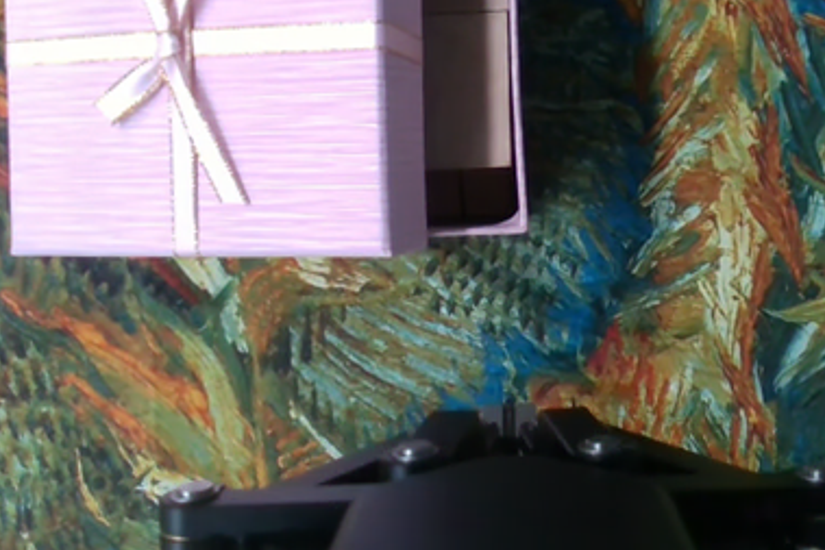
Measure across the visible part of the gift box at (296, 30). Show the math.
Physical size ≈ 18.5 cm
Opposite edges: (8, 38), (515, 24)
Apparent size = √((515 - 8)² + (38 - 24)²) = 507 px
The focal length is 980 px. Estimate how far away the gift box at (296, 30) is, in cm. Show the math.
Distance = focal length × physical size / apparent size = 980 × 18.5 / 507 = 35.8 cm
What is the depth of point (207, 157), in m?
0.341
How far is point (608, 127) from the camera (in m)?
0.427
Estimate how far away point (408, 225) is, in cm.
33.8
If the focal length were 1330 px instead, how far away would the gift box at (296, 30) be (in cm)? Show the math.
Distance = focal length × physical size / apparent size = 1330 × 18.5 / 507 = 48.5 cm
